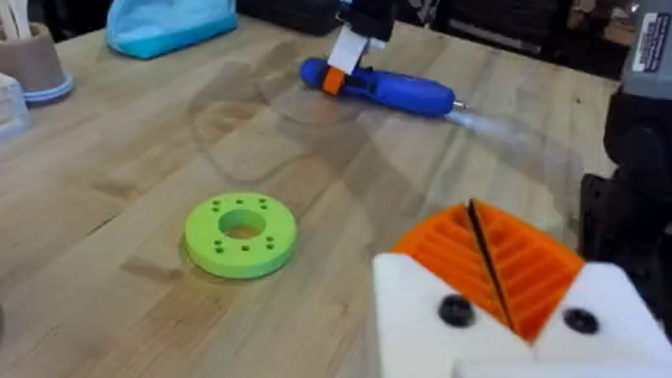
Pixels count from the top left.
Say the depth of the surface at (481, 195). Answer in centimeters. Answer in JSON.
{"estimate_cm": 49.7}
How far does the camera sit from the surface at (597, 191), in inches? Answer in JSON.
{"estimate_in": 19.6}
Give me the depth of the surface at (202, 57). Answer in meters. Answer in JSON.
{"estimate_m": 0.682}
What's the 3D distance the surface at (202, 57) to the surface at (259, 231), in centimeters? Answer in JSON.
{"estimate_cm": 37.8}
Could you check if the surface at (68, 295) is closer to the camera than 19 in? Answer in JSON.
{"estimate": true}
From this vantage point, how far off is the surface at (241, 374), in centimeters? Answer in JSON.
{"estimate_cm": 30.2}
